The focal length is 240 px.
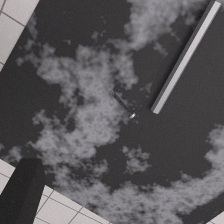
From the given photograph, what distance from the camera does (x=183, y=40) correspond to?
0.515 ft

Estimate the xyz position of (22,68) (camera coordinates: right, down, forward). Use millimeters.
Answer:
(-65, -32, 174)

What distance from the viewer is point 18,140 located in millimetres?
202

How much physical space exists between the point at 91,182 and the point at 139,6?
0.496 feet

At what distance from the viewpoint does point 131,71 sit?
169 mm

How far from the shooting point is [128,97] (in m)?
0.18

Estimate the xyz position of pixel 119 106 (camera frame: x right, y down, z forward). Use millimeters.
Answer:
(6, -4, 182)

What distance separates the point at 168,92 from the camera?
16.7 cm

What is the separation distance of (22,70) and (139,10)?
3.67 inches

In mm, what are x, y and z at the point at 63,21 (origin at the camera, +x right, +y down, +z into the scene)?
(-32, -60, 157)

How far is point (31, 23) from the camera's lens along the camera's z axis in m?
0.16

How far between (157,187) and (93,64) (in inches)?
4.89

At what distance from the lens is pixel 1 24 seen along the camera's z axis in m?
0.16

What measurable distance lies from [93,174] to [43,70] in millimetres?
101

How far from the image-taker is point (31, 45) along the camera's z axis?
0.17 metres

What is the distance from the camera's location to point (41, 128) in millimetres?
195

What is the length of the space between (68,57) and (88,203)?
0.14 meters
